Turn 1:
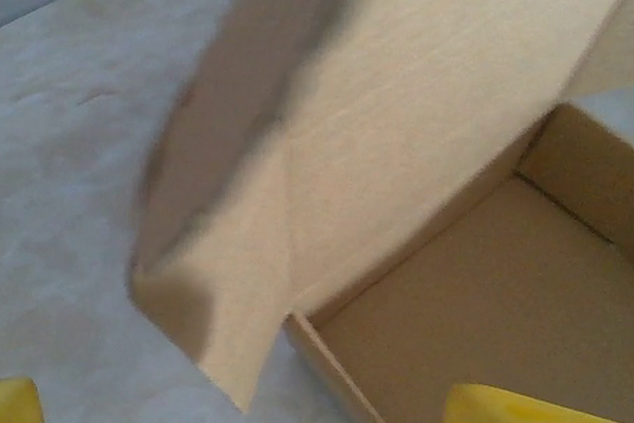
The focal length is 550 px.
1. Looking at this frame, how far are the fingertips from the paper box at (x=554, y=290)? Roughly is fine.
approx. 21 cm
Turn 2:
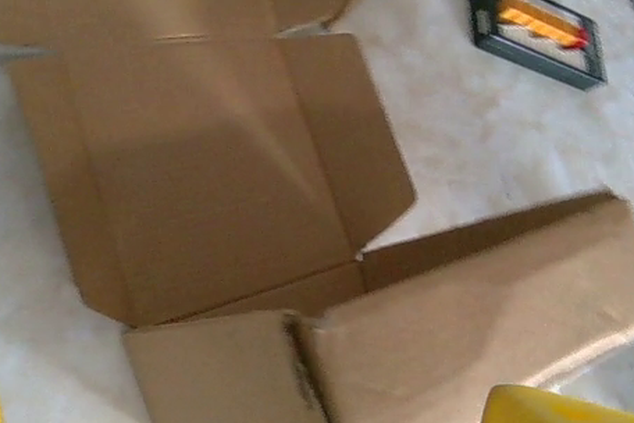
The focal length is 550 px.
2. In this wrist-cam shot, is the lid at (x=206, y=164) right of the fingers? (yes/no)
no
